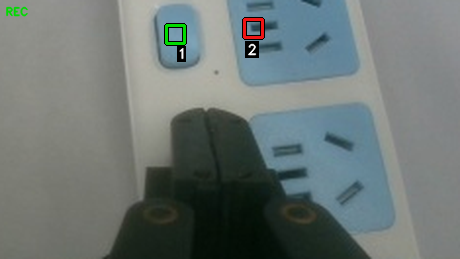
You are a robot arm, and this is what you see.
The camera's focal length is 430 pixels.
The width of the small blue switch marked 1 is 12 mm.
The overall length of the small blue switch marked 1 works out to 18 mm.
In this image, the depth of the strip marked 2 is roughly 122 mm.
